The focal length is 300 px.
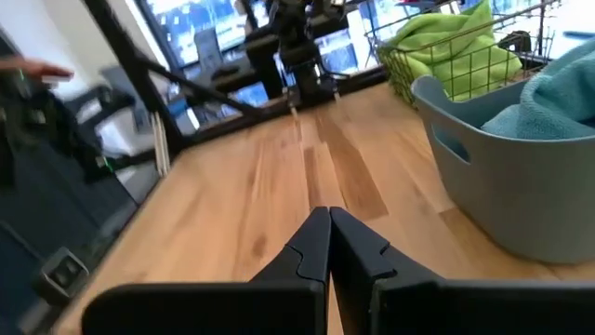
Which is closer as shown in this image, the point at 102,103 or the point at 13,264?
the point at 102,103

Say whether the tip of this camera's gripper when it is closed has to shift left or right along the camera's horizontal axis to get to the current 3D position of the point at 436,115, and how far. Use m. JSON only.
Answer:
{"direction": "right", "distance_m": 0.098}

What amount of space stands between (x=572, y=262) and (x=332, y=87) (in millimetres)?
579

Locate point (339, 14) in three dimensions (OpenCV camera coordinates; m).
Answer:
(0.066, -0.276, 0.539)

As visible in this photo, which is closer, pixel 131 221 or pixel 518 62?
pixel 518 62

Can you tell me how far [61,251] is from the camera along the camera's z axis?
388mm

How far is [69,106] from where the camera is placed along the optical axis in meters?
0.74

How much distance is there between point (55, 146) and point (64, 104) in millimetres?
105

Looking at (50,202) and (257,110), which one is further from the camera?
(50,202)

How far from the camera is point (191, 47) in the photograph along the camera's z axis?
3553mm

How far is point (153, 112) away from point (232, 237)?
18.73 inches

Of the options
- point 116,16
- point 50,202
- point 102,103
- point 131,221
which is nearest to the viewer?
point 131,221

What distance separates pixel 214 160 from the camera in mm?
640

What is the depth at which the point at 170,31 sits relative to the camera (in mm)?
3449

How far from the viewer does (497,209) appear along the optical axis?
0.735ft

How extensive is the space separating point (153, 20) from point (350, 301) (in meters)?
4.08

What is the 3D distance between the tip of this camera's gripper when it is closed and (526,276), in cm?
20.2

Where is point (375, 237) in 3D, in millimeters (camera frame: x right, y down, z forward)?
(19, 18, 79)

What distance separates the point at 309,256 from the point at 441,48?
0.54 metres

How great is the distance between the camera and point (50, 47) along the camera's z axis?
249.8 centimetres

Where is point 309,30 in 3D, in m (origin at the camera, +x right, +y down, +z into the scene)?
(0.013, -0.291, 0.636)

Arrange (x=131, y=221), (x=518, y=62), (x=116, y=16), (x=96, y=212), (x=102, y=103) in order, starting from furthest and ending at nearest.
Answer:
(x=96, y=212) > (x=102, y=103) > (x=116, y=16) > (x=131, y=221) > (x=518, y=62)

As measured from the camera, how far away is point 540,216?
197mm

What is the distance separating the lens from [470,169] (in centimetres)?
22.9

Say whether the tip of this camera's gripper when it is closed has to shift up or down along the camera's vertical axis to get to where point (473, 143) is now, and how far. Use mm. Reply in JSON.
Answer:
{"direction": "up", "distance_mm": 35}

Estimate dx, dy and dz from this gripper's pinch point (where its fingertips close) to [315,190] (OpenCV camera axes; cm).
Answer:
(0.7, 1.2, 30.8)

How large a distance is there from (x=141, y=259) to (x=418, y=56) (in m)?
0.54
